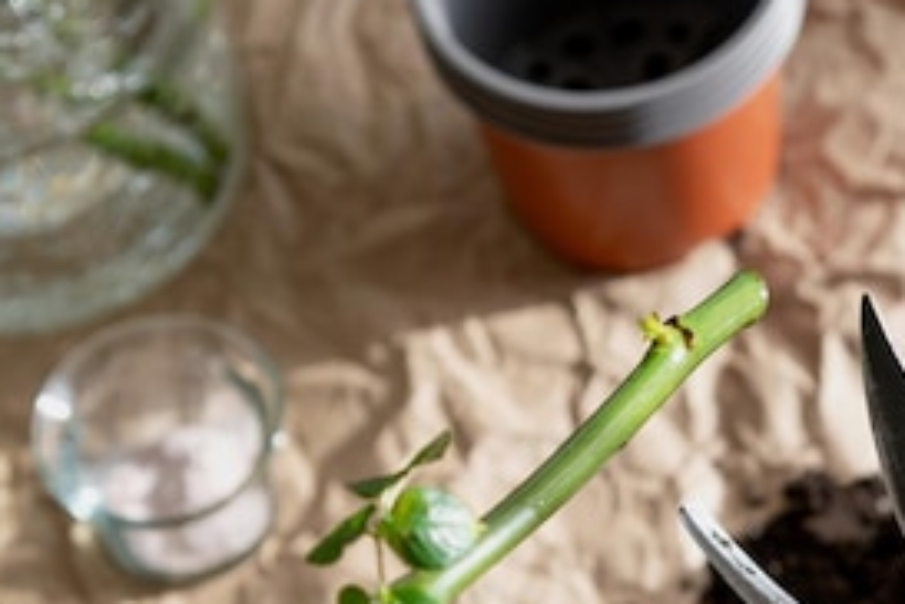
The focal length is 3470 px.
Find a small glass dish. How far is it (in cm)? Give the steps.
Position in the image: (164, 443)
Endpoints: (124, 323), (207, 575)
Apparent span = sqrt((207 - 124)^2 + (575 - 323)^2) = 265 px
True span: about 6.3 cm
Distance from the camera = focal length * true span / apparent span = 3470 * 6.3 / 265 = 82.5 cm
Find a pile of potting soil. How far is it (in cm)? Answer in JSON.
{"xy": [883, 602], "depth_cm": 76.6}
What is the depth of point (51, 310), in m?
0.840
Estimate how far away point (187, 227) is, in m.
0.846
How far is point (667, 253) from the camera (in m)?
0.834
